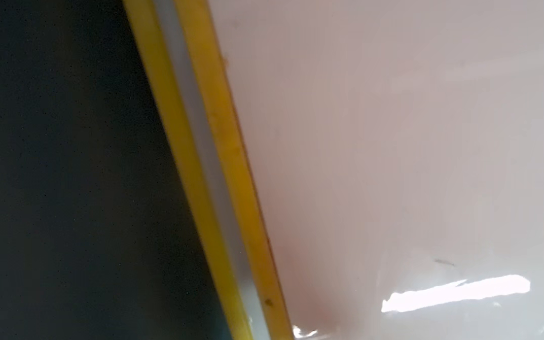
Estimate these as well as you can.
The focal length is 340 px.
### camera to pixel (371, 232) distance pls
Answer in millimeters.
75 mm

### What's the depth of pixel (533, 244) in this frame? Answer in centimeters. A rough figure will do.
7 cm

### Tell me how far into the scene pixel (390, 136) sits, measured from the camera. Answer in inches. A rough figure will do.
3 in

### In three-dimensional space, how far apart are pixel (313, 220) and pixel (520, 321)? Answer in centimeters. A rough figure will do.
6 cm

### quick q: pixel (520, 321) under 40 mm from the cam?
nope

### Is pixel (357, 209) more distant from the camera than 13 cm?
nope

